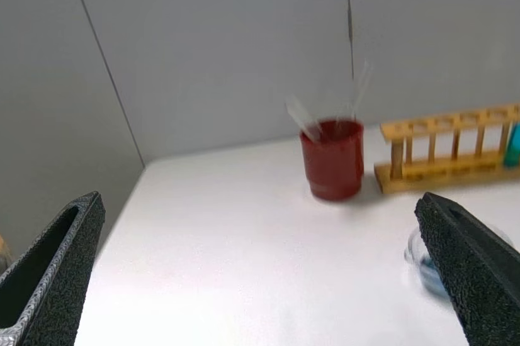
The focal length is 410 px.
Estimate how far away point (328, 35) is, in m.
0.636
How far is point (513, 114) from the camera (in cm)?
45.6
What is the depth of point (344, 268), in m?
0.441
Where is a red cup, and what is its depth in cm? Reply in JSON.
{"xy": [332, 155], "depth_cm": 50.6}
